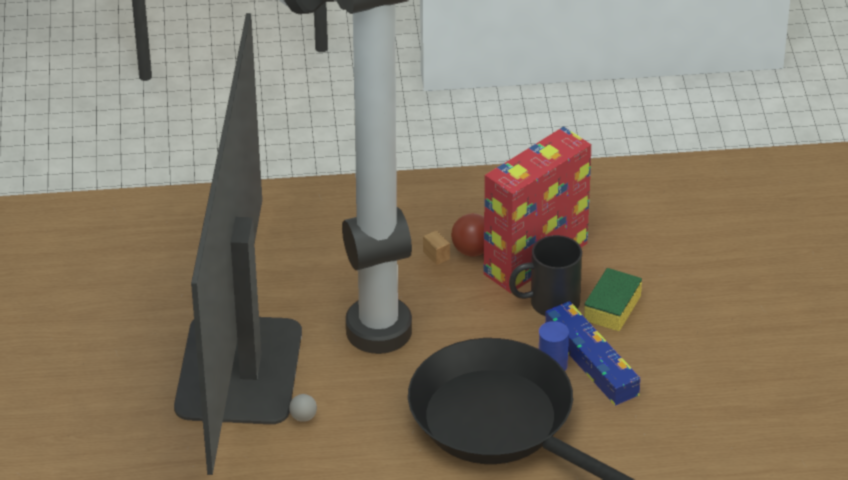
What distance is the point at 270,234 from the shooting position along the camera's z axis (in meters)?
4.378

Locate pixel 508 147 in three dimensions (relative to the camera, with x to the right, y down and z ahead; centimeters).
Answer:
(17.2, -18.9, 570.8)

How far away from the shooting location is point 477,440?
4.034m

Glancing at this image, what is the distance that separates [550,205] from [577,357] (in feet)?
0.796

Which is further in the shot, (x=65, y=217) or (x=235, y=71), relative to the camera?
(x=65, y=217)

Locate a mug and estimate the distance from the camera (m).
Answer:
[552, 274], 4.173 m

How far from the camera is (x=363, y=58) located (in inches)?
150.40

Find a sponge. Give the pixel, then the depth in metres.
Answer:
[613,299], 4.207 metres

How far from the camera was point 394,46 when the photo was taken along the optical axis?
3827 mm

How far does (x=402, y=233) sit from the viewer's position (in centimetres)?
405.5

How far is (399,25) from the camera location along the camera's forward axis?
6017 mm

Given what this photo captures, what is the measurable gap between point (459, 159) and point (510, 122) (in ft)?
0.520

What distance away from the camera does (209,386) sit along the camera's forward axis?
3803 millimetres

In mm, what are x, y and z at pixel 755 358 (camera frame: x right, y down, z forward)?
(493, 176, 4162)

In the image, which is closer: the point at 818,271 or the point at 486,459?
the point at 486,459

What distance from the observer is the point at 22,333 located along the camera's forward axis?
4.214 metres

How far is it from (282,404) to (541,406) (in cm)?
37.8

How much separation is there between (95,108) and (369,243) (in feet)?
6.199

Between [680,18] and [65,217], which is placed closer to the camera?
[65,217]
